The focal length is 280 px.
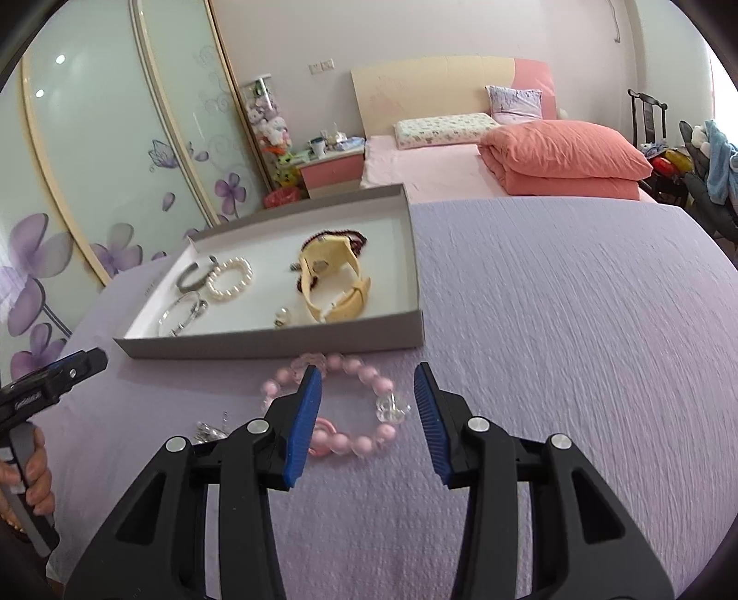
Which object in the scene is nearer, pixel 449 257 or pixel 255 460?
pixel 255 460

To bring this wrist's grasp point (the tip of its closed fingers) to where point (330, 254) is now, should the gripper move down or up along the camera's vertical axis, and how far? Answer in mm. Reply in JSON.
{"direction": "up", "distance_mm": 76}

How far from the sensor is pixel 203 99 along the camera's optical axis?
126.1cm

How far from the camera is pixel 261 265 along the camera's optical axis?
30.4 cm

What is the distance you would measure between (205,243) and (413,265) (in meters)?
0.314

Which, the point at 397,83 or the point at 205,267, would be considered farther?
the point at 397,83

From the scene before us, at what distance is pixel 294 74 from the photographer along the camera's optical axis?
1.534m

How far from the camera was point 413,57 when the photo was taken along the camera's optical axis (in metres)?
1.416

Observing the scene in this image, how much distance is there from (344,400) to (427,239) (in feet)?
0.580

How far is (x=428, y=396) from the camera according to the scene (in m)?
0.095

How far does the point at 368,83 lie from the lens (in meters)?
1.541

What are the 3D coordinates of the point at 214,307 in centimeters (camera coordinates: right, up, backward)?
(-16.1, -0.9, -26.8)

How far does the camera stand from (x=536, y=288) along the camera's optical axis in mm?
198

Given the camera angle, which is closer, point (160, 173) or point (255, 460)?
point (255, 460)

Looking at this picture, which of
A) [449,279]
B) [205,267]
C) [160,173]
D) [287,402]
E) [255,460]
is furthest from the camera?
[160,173]

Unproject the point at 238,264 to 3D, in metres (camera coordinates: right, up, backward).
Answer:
(-0.155, 0.042, -0.312)

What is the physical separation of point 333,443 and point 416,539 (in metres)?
0.070

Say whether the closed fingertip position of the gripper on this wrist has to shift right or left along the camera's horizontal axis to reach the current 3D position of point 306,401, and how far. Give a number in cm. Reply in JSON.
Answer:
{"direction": "left", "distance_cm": 2.3}

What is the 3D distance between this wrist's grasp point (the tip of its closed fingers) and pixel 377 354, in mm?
59

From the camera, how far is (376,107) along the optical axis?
1.655 meters

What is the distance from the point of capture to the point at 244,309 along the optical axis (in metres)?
0.254

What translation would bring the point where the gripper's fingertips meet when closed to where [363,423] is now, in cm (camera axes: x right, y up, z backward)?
(-0.4, -3.6, -2.5)

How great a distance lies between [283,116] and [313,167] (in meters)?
0.567

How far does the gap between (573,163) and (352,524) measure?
3.687 feet

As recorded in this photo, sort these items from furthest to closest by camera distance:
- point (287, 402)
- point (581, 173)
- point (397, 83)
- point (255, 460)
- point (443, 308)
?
point (397, 83) > point (581, 173) > point (443, 308) > point (287, 402) > point (255, 460)

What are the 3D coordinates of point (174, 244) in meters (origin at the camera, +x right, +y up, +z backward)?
(-0.985, 0.280, -1.185)

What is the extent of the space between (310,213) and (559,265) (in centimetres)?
28.4
